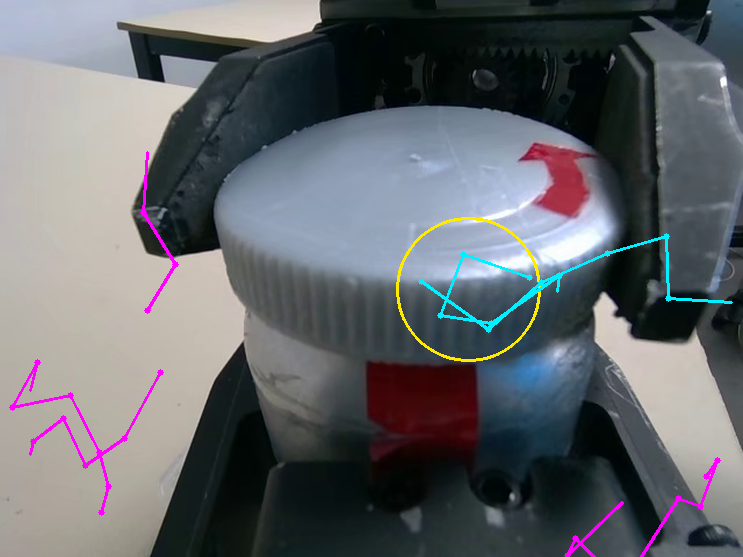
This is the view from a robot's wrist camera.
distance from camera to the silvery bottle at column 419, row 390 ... 6cm
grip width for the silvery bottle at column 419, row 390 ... 5cm
